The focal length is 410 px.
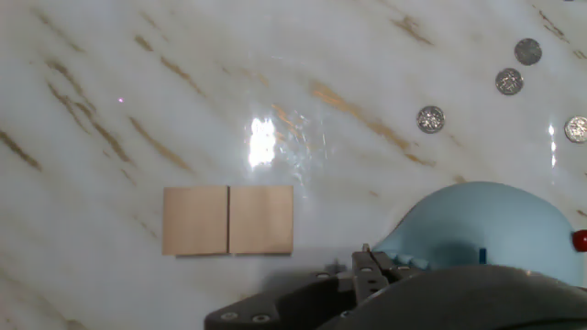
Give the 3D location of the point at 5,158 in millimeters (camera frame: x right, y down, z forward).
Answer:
(-244, -7, 344)

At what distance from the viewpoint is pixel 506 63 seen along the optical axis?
1.139 ft

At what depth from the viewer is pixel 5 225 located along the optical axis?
33.9 cm

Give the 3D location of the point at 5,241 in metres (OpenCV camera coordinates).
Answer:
(-0.240, 0.061, 0.339)

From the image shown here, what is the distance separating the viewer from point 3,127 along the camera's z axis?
0.346m

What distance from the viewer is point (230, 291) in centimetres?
33.1

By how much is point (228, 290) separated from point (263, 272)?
0.102 feet

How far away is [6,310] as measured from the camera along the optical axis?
1.106 ft

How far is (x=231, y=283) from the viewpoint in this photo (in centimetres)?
33.1

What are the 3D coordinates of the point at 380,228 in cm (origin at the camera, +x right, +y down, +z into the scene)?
(6.5, 5.0, 33.4)

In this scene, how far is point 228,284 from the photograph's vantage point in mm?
331

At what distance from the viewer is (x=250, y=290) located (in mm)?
330

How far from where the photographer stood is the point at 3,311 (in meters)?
0.338
